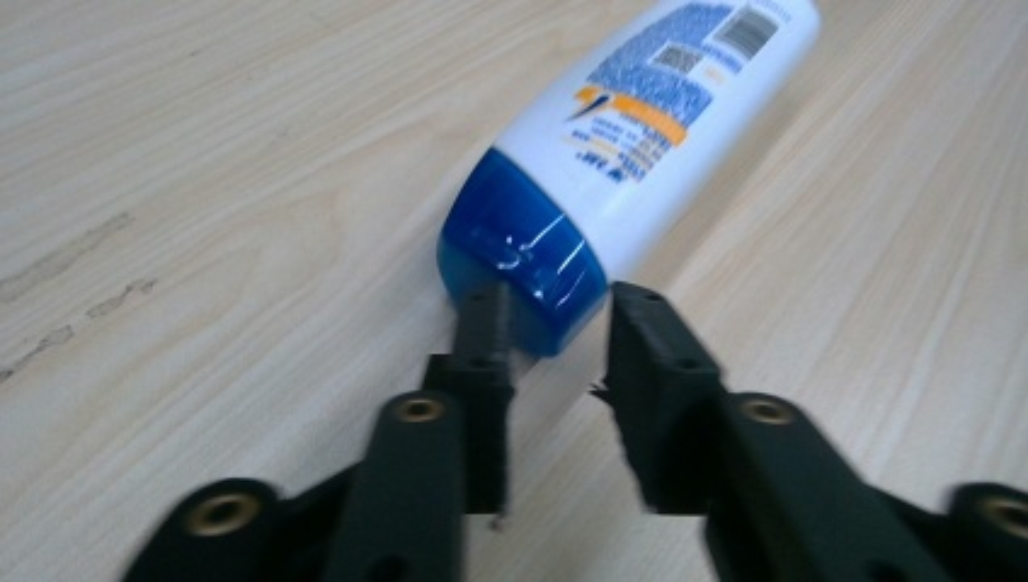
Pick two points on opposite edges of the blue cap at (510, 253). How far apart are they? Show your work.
True size ≈ 4.5 cm
Endpoints: (454, 205), (586, 319)
Size in pixels = √((586 - 454)² + (319 - 205)²) = 174 px
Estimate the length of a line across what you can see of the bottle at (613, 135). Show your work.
True size ≈ 5.5 cm
Endpoints: (552, 82), (690, 201)
Size in pixels = √((690 - 552)² + (201 - 82)²) = 182 px
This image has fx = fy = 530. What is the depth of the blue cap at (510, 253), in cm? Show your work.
Distance = focal length · true size / size in pixels = 530 · 4.5 / 174 = 13.7 cm
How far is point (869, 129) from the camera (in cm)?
20.8
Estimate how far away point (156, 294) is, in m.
0.15
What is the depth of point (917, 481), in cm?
14.1
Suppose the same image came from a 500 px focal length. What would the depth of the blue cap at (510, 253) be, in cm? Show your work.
Distance = focal length · true size / size in pixels = 500 · 4.5 / 174 = 12.9 cm
